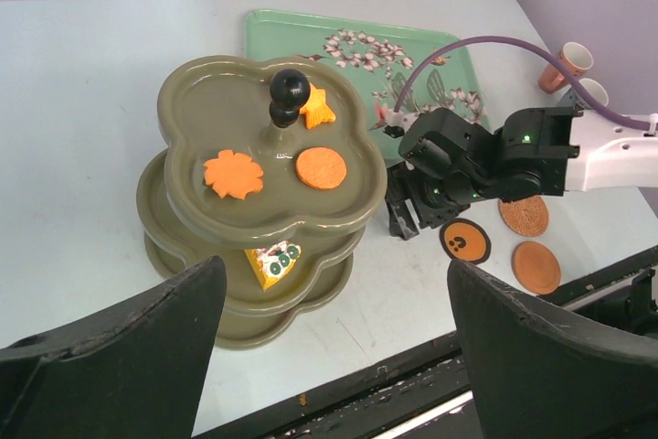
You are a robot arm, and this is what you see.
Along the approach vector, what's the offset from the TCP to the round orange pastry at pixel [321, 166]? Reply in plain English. Still 6.6 in.
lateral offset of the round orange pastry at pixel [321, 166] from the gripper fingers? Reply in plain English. Approximately 0.5 in to the left.
